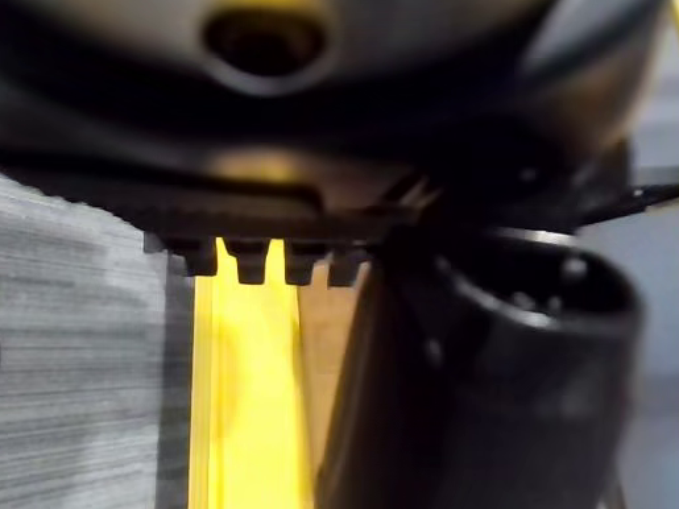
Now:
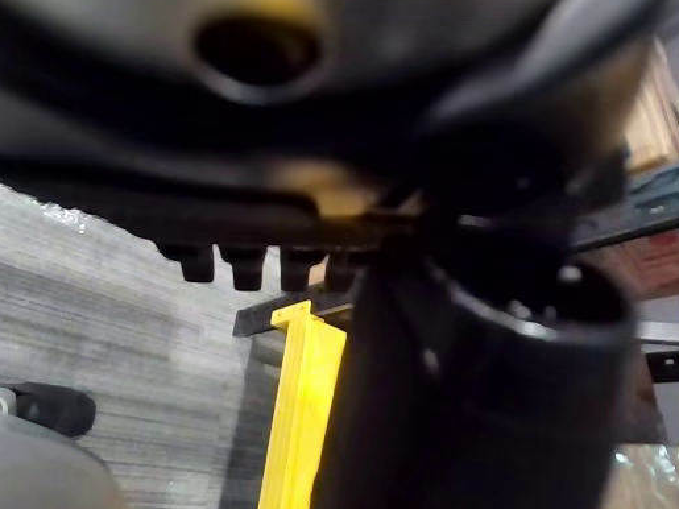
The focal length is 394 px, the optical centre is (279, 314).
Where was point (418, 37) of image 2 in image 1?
on the gripper
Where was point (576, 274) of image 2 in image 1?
on the gripper
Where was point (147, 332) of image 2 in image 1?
[39, 258]
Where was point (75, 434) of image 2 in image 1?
out of view
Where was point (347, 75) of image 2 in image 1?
on the gripper
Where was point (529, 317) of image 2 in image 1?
on the gripper
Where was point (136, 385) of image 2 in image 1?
[41, 315]
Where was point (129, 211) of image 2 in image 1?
on the gripper
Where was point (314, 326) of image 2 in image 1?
hidden
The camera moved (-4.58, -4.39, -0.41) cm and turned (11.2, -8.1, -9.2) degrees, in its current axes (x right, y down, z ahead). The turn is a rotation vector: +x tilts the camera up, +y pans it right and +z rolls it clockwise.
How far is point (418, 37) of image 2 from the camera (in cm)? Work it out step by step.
In image 1: it moves with the camera, so can't triangulate
Estimated depth ≈ 4.0 cm
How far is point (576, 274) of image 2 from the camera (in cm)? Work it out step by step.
In image 1: it moves with the camera, so can't triangulate
Estimated depth ≈ 5.2 cm
